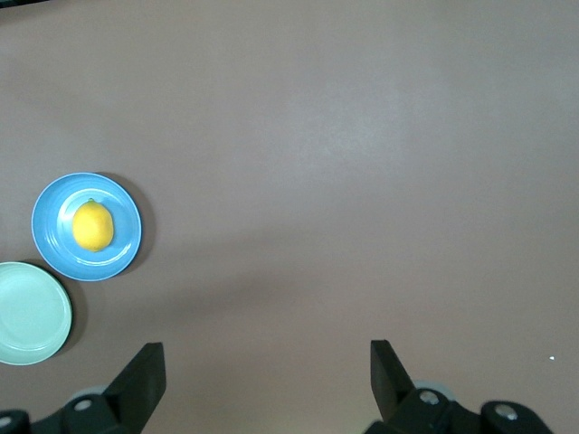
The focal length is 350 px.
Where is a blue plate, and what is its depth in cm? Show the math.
Position in the image: (57, 203)
Opposite edges: (32, 226), (140, 226)
Size in the image = 140 − 32 = 108 px
True size ≈ 19.6 cm
Depth = focal length × true size ÷ size in the image = 350 × 19.6 ÷ 108 = 63.5 cm
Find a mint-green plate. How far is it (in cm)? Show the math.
Position in the image: (34, 303)
Opposite edges: (36, 267), (36, 362)
Size in the image = 362 − 267 = 95 px
True size ≈ 18.3 cm
Depth = focal length × true size ÷ size in the image = 350 × 18.3 ÷ 95 = 67.4 cm
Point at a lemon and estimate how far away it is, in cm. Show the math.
Position in the image: (93, 230)
Opposite edges: (75, 210), (109, 243)
Size in the image = √((109 − 75)² + (243 − 210)²) = 47 px
True size ≈ 7.7 cm
Depth = focal length × true size ÷ size in the image = 350 × 7.7 ÷ 47 = 57.3 cm
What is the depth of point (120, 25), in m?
0.61
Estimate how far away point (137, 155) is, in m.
0.63
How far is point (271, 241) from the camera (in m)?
0.65
